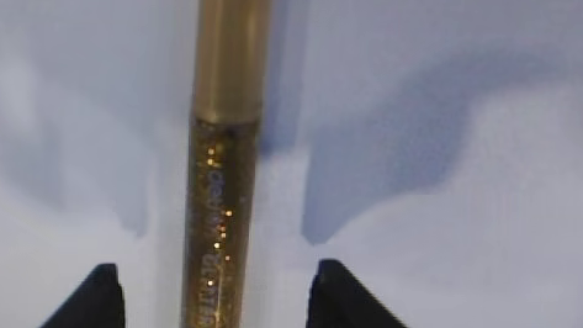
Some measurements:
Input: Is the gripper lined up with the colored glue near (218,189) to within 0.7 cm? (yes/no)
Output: no
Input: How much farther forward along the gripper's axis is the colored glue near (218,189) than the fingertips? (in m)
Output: 0.007 m
